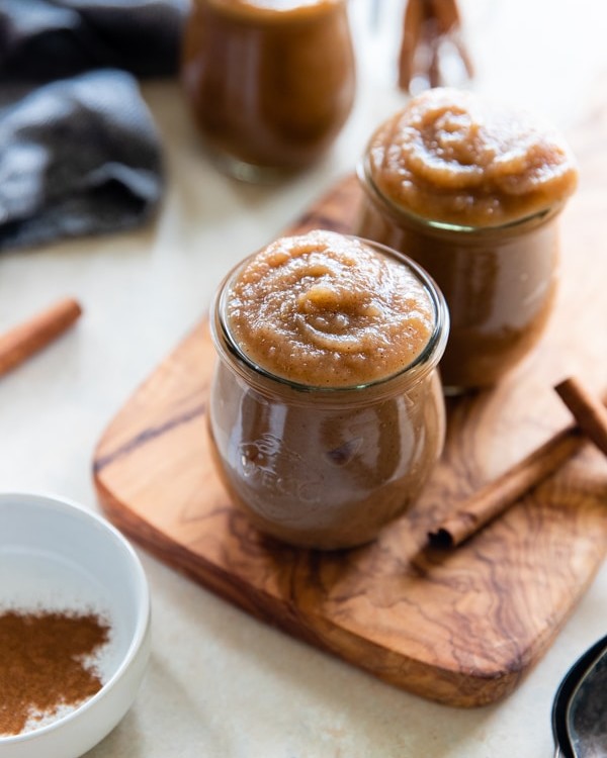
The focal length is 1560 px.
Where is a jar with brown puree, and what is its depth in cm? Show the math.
Pixel: (327, 388)
Edges: (321, 546), (333, 233)
Apparent span = sqrt((333 - 321)^2 + (546 - 233)^2) = 313 px
Real span: about 9.2 cm
Depth = focal length * real span / apparent span = 1560 * 9.2 / 313 = 45.9 cm
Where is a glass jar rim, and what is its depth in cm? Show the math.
Pixel: (331, 390)
Edges: (213, 340), (448, 329)
Apparent span = sqrt((448 - 213)^2 + (340 - 329)^2) = 235 px
Real span: about 6.9 cm
Depth = focal length * real span / apparent span = 1560 * 6.9 / 235 = 45.8 cm
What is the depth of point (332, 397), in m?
0.44
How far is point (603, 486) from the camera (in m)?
0.53
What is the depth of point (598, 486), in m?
0.53
